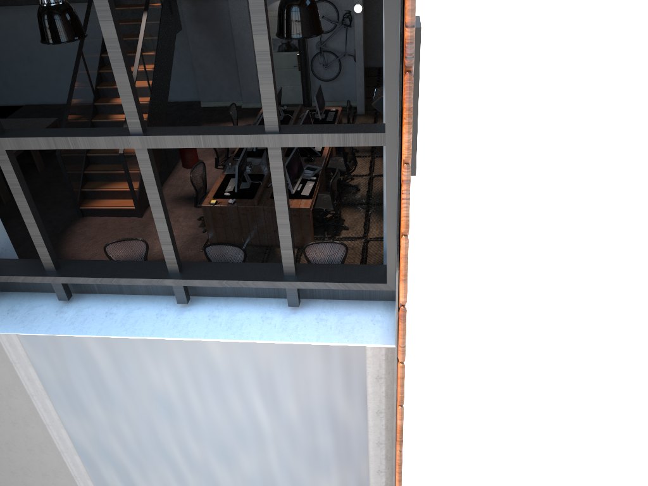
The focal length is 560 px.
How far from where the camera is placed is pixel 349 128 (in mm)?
2421

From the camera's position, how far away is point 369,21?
15.6 metres

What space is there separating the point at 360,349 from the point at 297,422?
914 millimetres

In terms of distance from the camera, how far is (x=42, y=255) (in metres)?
3.00

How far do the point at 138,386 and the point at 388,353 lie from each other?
186 cm

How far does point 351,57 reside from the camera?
43.5ft

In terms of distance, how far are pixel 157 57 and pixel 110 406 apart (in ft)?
26.9

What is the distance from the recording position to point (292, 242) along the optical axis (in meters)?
2.78

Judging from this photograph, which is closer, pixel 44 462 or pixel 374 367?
pixel 374 367

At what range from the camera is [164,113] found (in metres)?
11.1

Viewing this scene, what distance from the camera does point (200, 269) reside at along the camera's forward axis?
9.80 feet

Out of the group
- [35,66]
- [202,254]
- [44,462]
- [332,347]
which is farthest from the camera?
[35,66]

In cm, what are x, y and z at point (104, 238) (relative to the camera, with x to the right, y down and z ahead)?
(-377, -7, 961)

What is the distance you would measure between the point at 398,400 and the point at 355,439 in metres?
1.69

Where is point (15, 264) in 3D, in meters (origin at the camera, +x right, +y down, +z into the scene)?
(-1.72, 0.12, 3.13)

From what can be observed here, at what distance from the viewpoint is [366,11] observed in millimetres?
15491

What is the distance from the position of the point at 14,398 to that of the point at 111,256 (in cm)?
350

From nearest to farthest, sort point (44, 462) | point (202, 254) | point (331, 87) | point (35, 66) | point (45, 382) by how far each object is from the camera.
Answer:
point (45, 382)
point (44, 462)
point (202, 254)
point (331, 87)
point (35, 66)

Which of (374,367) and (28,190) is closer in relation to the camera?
(28,190)

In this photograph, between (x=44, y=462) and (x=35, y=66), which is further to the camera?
(x=35, y=66)

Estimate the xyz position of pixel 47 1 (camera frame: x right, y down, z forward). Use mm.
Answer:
(-2604, -2271, 5279)

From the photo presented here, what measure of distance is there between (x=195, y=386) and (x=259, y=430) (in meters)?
0.62

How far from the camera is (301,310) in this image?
303cm
